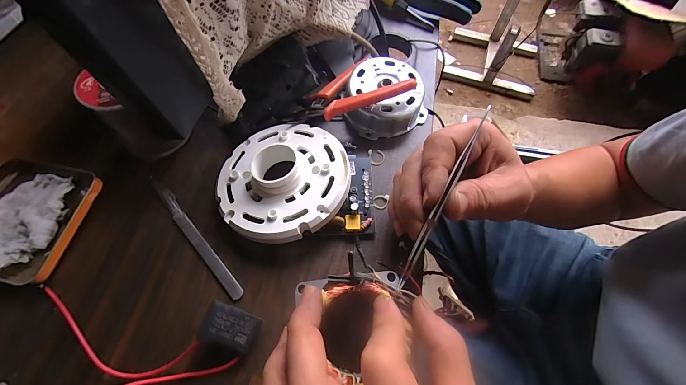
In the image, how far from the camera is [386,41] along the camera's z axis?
1.215 feet

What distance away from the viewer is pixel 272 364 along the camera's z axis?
0.15 metres

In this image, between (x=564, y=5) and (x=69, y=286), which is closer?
(x=69, y=286)

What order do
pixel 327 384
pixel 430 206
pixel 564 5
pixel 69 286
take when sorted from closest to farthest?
pixel 327 384 → pixel 430 206 → pixel 69 286 → pixel 564 5

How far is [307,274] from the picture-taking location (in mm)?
232

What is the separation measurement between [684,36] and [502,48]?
0.79 meters

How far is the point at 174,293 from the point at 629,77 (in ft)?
6.52

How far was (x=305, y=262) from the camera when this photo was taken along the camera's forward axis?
235mm

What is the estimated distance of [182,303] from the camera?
0.22 metres

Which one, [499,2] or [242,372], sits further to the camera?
[499,2]

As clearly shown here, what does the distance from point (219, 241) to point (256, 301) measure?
0.195 ft

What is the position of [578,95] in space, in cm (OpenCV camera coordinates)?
(116.7, -48.3, 145.2)

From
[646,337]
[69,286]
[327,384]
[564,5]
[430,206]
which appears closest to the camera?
[327,384]

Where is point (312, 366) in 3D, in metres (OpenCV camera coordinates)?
(-0.014, 0.083, 0.140)

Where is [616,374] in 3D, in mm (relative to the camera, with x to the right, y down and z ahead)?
(263, 175, 281)

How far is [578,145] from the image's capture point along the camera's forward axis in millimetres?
1206

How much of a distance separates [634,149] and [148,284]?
0.47m

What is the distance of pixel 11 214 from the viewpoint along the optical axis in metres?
0.24

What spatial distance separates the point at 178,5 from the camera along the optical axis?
0.15m

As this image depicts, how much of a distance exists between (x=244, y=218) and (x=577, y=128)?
59.33 inches

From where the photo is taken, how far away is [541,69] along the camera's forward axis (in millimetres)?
1560

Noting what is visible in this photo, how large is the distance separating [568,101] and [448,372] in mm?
1755

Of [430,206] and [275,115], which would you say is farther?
[275,115]
